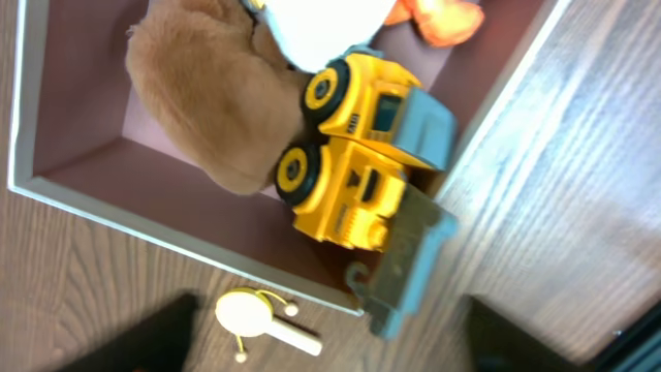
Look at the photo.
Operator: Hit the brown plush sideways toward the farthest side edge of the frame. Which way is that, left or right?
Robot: Right
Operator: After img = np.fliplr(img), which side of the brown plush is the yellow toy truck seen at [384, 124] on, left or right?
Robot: Left
